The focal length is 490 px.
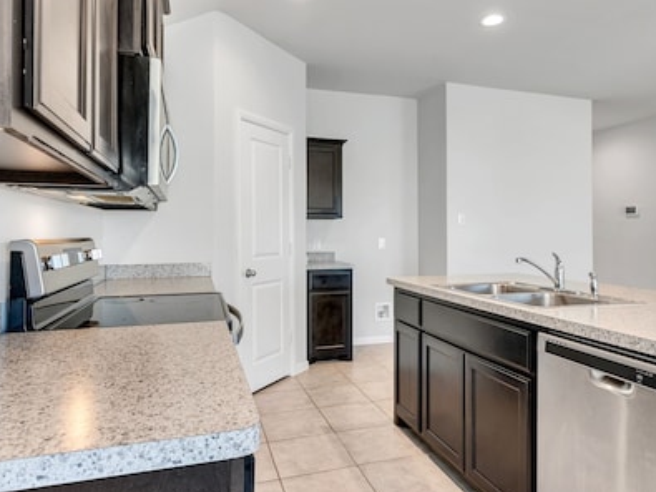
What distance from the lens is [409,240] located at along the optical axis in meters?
5.37

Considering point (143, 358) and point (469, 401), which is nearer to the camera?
point (143, 358)

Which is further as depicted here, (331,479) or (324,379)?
(324,379)

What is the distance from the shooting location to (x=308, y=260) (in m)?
4.91

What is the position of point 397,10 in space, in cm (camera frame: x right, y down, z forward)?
(47, -158, 323)

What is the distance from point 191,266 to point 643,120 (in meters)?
6.08

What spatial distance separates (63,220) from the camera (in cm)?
226

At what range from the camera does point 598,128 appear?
6724 millimetres

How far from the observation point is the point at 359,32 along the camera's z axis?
360 cm

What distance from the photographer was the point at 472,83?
4799mm

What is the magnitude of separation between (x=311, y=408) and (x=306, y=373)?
0.82m

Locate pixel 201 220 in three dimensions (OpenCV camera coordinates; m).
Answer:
(-0.84, -0.17, 3.31)

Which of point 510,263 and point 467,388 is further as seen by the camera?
point 510,263

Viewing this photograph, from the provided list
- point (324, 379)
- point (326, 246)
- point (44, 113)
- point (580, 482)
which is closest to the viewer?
point (44, 113)

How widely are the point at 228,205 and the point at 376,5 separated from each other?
1646 millimetres

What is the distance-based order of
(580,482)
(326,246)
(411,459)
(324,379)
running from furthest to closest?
(326,246) → (324,379) → (411,459) → (580,482)

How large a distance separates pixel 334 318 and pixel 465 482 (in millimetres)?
2265

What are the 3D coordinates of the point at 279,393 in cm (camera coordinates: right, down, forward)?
(-35, 107, 364)

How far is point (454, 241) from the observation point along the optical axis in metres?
4.79

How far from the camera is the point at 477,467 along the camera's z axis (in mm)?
2126

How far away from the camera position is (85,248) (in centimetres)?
213

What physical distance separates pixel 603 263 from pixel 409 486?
573 centimetres

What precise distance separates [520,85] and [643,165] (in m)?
2.64
